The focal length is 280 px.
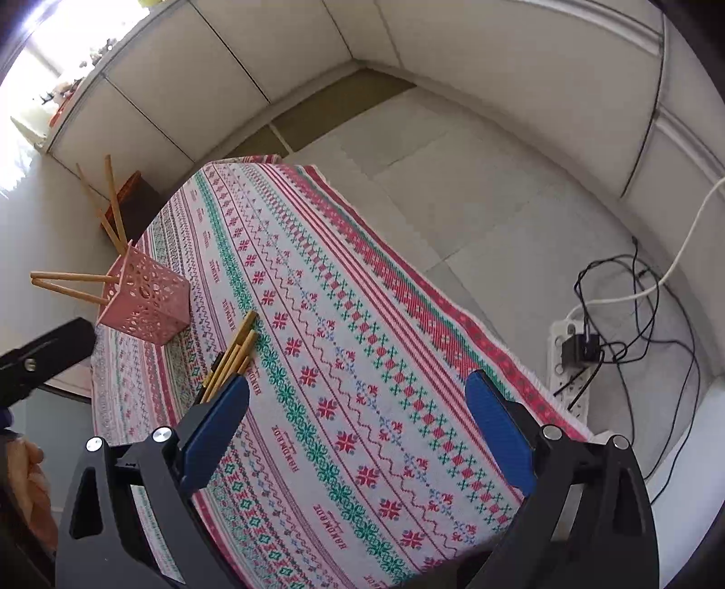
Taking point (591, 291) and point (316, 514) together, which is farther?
point (591, 291)

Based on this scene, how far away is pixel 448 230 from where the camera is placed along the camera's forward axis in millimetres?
503

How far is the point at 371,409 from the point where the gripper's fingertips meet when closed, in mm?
62

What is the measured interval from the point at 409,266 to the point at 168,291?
0.875 ft

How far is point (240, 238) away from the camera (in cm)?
30.0

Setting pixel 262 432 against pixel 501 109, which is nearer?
pixel 262 432

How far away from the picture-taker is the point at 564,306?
37.3cm

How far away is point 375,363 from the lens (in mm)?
188

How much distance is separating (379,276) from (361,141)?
652 mm

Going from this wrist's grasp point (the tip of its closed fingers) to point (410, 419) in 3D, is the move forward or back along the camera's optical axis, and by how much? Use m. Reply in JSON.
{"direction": "forward", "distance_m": 0.036}

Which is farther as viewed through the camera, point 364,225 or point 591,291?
point 591,291

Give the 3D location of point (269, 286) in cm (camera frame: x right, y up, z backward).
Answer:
(-8.3, 1.3, -25.3)

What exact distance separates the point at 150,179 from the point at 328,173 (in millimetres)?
854

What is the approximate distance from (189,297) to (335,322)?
215mm

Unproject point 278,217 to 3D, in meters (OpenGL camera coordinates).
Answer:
(-0.086, 0.089, -0.287)

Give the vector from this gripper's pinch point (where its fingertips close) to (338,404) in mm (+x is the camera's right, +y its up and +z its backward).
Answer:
(-15, -38, -59)

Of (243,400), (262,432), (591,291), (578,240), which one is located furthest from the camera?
(578,240)

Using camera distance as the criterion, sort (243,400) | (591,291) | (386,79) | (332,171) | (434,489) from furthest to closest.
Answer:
(386,79) > (332,171) > (591,291) > (434,489) > (243,400)

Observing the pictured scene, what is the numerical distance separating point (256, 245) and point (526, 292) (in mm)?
415

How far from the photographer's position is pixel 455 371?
0.17m

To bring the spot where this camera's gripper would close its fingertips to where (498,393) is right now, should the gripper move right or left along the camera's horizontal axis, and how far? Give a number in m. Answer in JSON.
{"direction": "right", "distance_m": 0.049}

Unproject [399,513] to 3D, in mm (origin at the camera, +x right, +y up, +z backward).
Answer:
(27, -140, -142)

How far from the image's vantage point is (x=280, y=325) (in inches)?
9.14

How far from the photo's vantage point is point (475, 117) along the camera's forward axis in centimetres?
59.3

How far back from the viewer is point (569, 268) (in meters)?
0.39

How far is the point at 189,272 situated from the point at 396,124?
0.68 meters

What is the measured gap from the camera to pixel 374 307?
20.3cm
